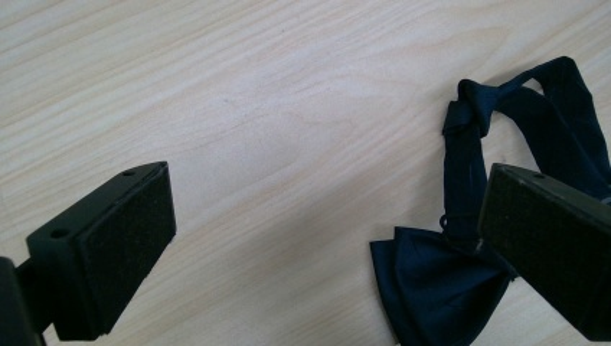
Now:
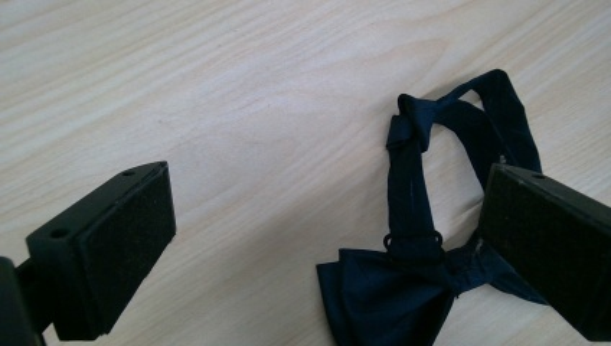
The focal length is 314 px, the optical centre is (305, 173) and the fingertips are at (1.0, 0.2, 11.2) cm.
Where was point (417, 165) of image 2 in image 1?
[476, 149]
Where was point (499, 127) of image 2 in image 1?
[564, 115]
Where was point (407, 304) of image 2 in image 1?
[461, 284]
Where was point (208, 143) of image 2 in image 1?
[270, 122]
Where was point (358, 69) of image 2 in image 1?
[416, 56]
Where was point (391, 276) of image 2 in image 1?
[445, 255]
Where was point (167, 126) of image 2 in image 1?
[233, 105]
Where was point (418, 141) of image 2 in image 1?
[477, 126]
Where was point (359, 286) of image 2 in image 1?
[413, 263]
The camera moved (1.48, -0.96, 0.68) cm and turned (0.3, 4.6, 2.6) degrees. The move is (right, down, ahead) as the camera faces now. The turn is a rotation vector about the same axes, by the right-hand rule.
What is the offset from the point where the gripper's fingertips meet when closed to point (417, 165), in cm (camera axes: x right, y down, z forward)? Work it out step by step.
Match in image 1: (476, 149)
Lens distortion: small, but the parallax is too slight for a reliable depth
Estimated depth: about 13.2 cm
Right of the camera = (x - centre x) * depth / focal length = (417 - 305) * 13.2 / 314 = 4.7 cm
Down from the camera = (y - centre y) * depth / focal length = (165 - 173) * 13.2 / 314 = -0.3 cm
Offset = (right, down, depth) - fingertips = (4.7, -0.3, 13.2) - (1.0, 0.2, 11.2) = (3.7, -0.5, 2.0) cm
Between the fingers? no
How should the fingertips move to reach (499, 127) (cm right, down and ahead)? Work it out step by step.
Match in image 1: (564, 115)
Lens distortion: small
Without the rotation = (564, 115) rotated by (-0.3, -4.6, -2.6) degrees = (521, 110)
Parallax in x = 521 - 499 = 22 px
Pixels from centre = 521 - 305 = 216 px
Depth = (focal length * move right - pixels from centre * move ahead) / parallax = (314 * 1.48 - 216 * 0.68) / 22 = (464.72 - 146.88) / 22 = 317.84 / 22 = 14.4 cm
Right of the camera = (x - centre x) * depth / focal length = (499 - 305) * 14.4 / 314 = 8.9 cm
Down from the camera = (y - centre y) * depth / focal length = (127 - 173) * 14.4 / 314 = -2.1 cm
Offset = (right, down, depth) - fingertips = (8.9, -2.1, 14.4) - (1.0, 0.2, 11.2) = (7.9, -2.3, 3.2) cm
Between the fingers? no
